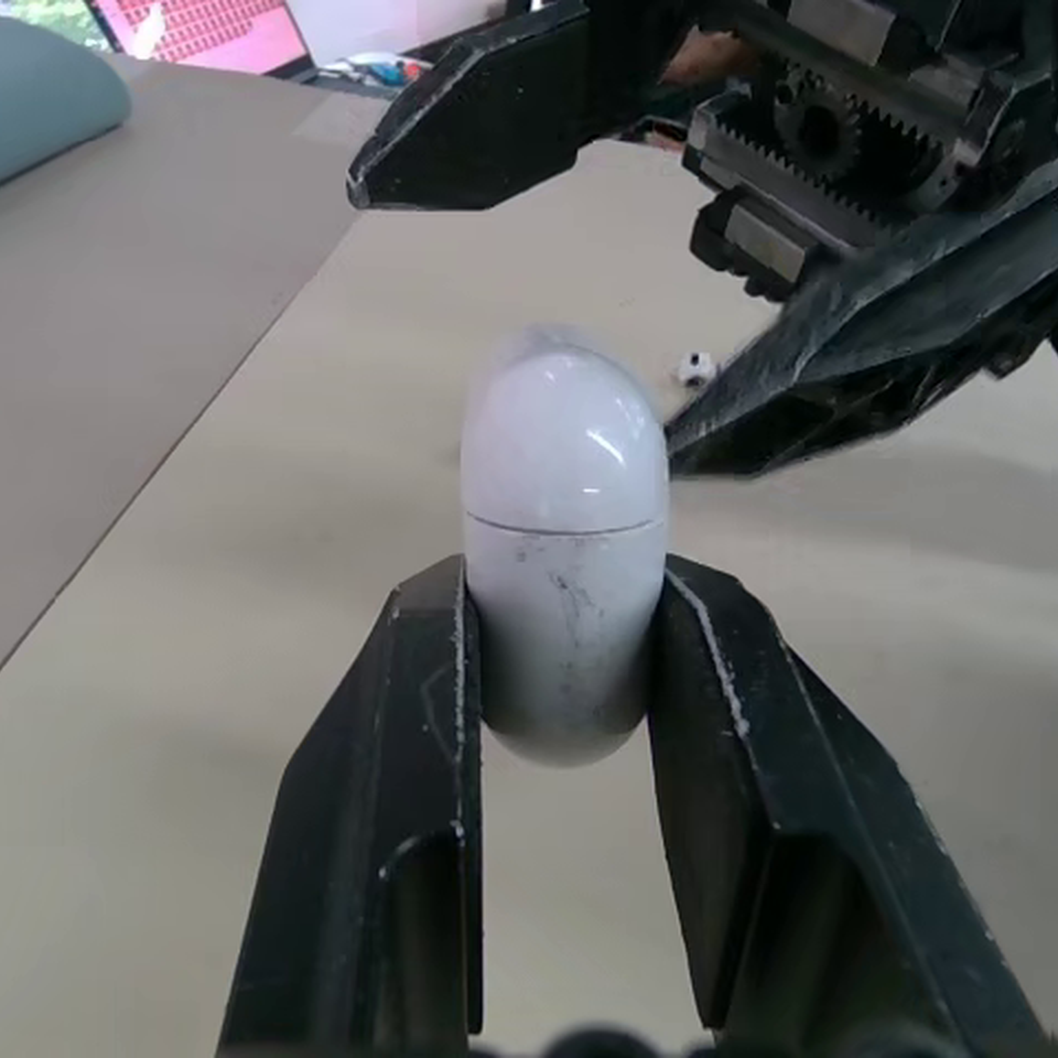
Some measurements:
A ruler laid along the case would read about 1.6 inches.
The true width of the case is 0.8 inches.
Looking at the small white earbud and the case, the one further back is the small white earbud.
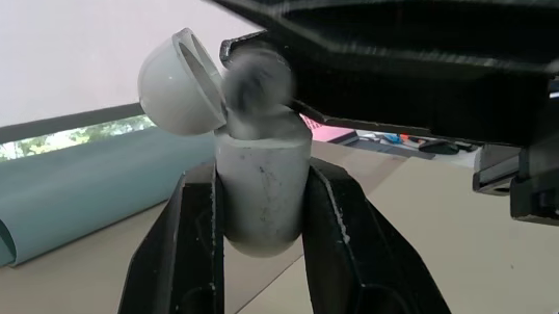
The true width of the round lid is 0.7 inches.
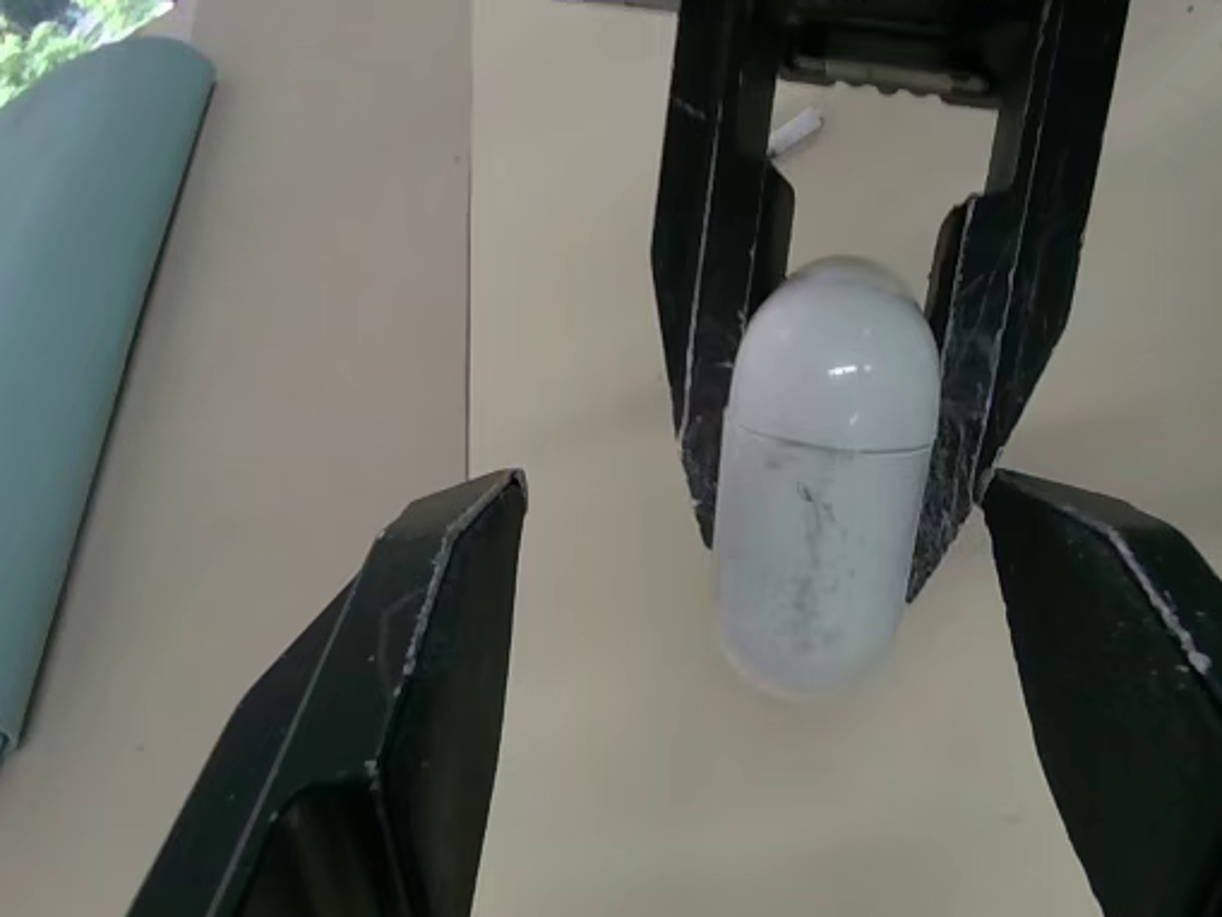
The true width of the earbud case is 0.9 inches.
